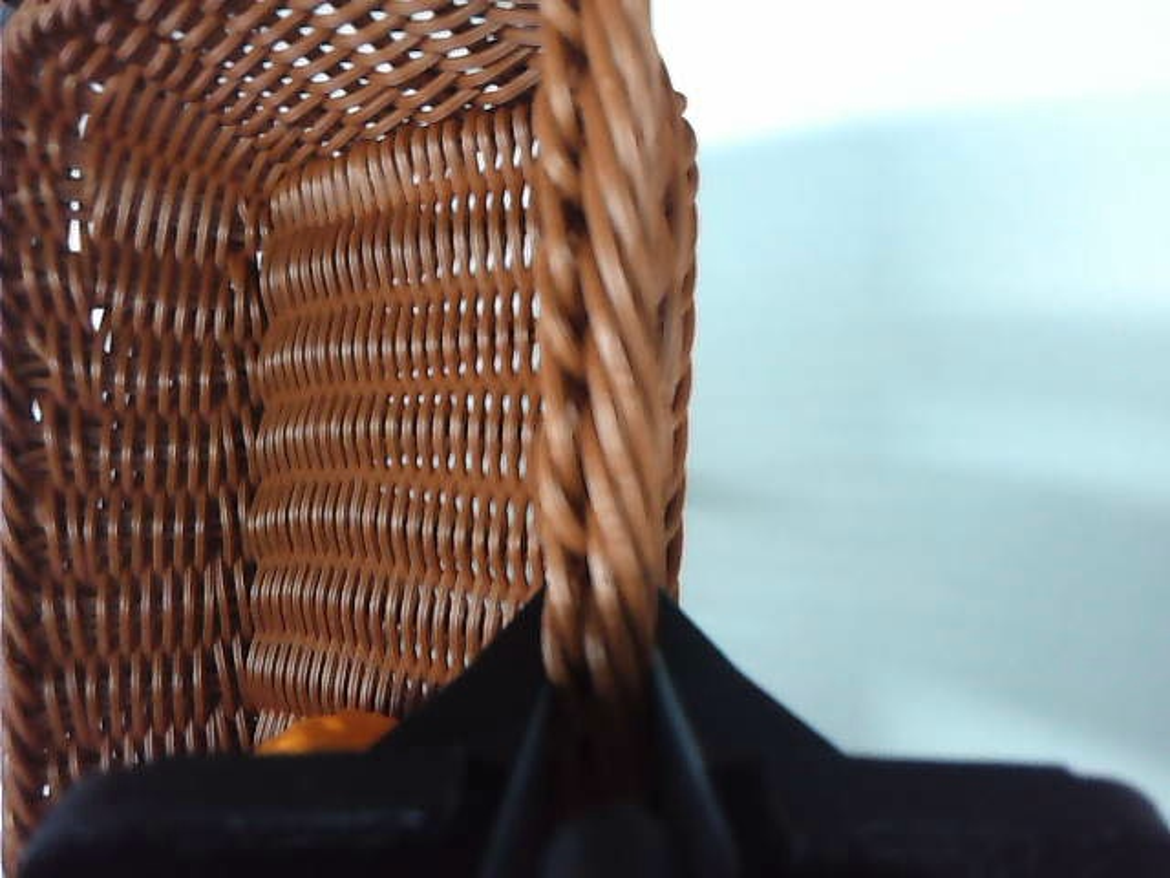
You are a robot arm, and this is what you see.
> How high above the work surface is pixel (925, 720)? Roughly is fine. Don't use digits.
zero centimetres
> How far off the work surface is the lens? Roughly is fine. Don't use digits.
twenty-eight centimetres
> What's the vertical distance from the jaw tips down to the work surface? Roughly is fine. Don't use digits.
sixteen centimetres
